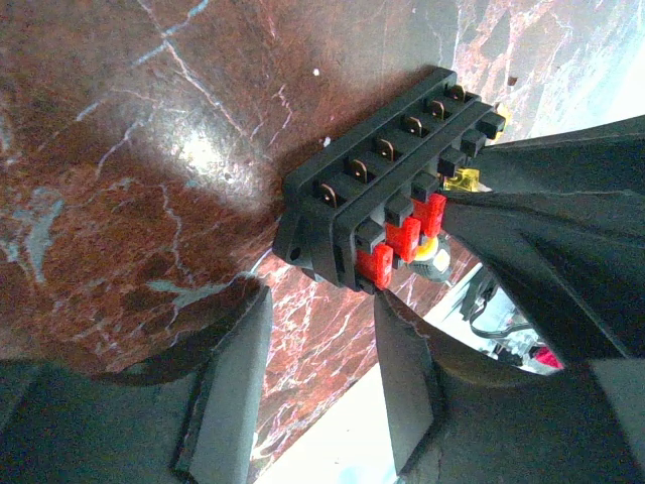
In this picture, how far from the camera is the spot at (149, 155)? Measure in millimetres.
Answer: Seen from the camera, the spot at (149, 155) lies at a depth of 90 mm.
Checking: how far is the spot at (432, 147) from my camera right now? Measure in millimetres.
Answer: The estimated depth of the spot at (432, 147) from the camera is 142 mm.
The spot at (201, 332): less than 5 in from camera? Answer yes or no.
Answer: Yes.
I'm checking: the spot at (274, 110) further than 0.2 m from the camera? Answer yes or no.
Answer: No.
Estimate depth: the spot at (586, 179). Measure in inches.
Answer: From where the picture was taken, the spot at (586, 179) is about 5.2 in away.
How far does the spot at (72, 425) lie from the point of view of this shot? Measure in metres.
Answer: From the lens, the spot at (72, 425) is about 0.038 m away.
